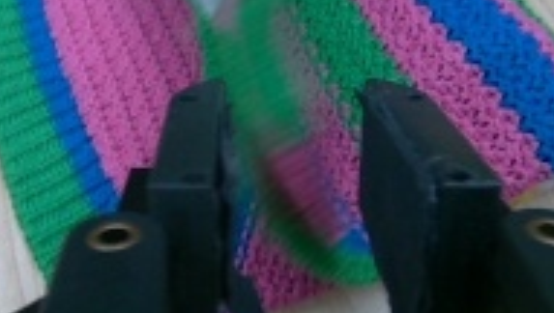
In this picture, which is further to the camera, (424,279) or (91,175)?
(91,175)

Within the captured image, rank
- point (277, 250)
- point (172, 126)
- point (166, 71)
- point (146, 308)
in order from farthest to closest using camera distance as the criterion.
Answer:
point (166, 71), point (277, 250), point (172, 126), point (146, 308)

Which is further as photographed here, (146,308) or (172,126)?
(172,126)

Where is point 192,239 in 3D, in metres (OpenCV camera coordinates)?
(-0.010, 0.009, 0.074)

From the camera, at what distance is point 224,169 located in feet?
0.271

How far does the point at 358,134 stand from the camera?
14.0 centimetres

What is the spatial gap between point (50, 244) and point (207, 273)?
0.086 m

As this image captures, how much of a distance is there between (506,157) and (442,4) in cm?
4.1

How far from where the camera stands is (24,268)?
0.481 feet

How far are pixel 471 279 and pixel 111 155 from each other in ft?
0.343

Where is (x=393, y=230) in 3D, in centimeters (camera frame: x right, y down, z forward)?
(1.5, 1.0, 8.6)

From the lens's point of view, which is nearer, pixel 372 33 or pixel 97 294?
pixel 97 294

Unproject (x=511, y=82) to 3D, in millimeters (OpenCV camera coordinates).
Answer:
(52, -17, 143)

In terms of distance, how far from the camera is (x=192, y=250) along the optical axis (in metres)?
0.074

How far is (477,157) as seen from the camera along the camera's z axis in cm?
7.8

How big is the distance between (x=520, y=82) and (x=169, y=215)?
0.324 ft

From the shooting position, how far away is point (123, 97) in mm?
164

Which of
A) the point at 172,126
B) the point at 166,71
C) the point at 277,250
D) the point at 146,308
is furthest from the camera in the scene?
the point at 166,71

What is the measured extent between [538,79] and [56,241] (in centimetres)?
11.6

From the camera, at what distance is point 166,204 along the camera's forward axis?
7.3cm

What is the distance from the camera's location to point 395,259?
8.5 cm

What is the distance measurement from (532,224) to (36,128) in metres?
0.126

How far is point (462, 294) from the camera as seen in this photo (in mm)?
77
